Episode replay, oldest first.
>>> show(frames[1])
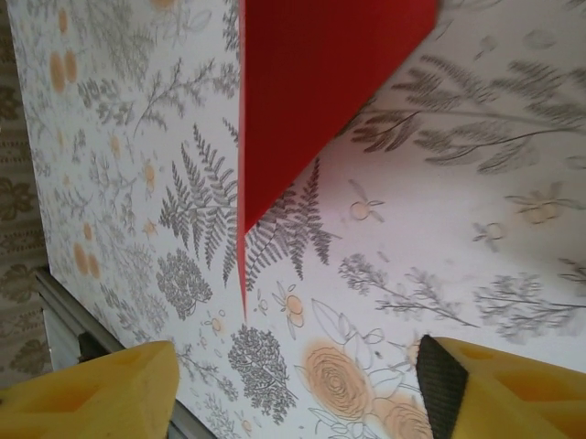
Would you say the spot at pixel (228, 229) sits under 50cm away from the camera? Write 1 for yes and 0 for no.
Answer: 1
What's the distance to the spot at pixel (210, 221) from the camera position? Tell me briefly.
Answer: Approximately 22.7cm.
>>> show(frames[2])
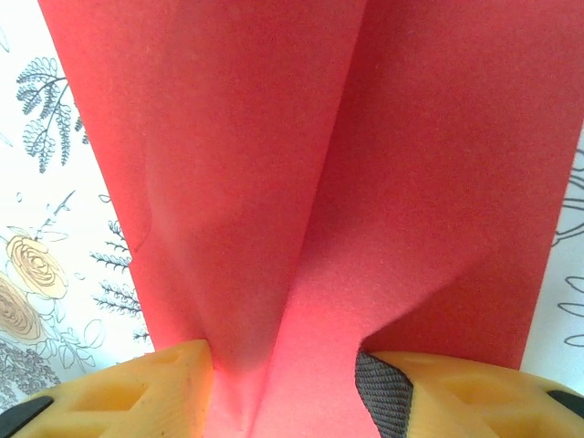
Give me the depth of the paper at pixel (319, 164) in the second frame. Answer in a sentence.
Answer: Its depth is about 6.8cm.
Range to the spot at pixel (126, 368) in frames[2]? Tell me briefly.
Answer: Somewhere near 7.3cm.
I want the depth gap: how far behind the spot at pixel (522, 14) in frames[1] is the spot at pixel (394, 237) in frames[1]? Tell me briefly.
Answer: Around 4.1cm, I think.
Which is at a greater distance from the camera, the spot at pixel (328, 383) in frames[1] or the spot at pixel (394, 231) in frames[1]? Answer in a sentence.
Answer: The spot at pixel (328, 383) in frames[1] is the more distant one.
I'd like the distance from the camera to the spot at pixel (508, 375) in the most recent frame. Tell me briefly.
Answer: Approximately 6.8cm.
